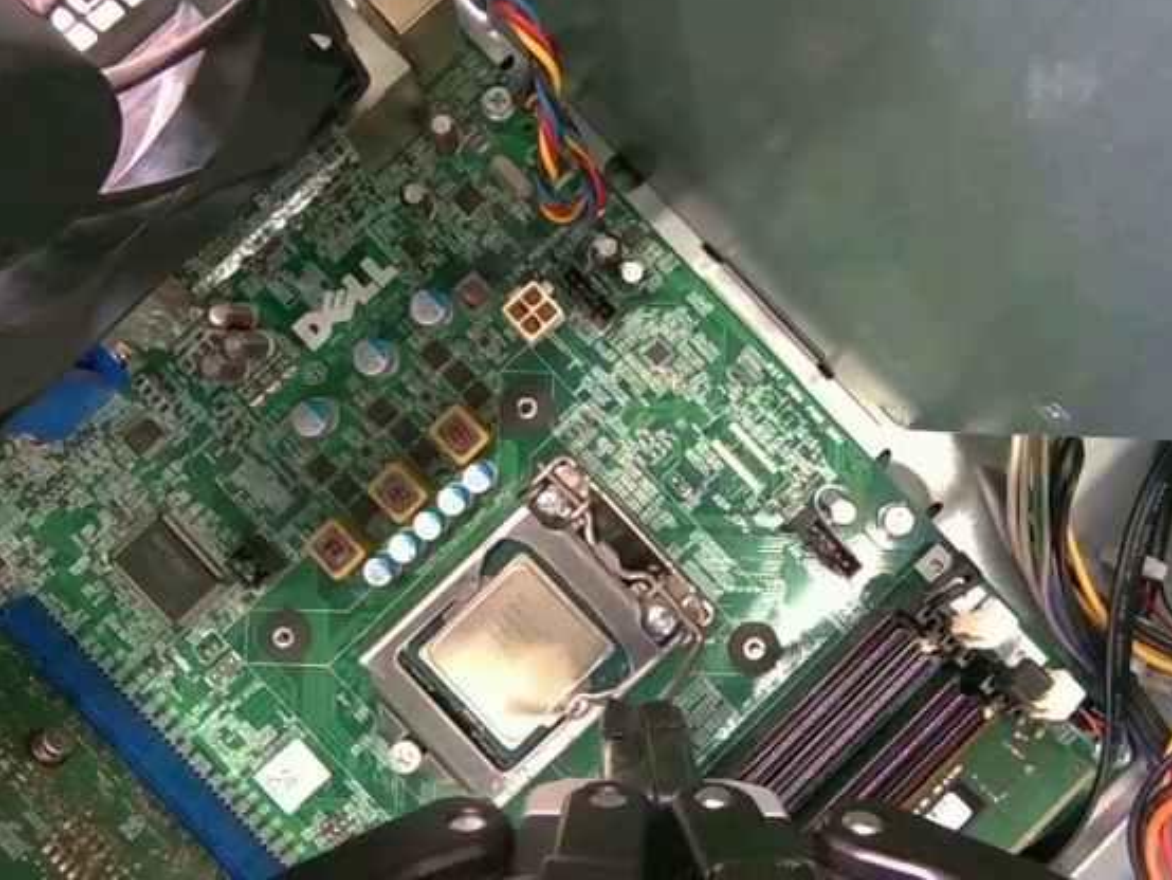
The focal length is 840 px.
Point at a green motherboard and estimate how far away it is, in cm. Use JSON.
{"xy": [206, 536], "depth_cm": 18.8}
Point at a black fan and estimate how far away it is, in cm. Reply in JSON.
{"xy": [60, 176], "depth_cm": 10.2}
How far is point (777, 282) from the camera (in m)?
0.19
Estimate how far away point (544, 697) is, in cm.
18.4
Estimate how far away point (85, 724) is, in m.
0.17
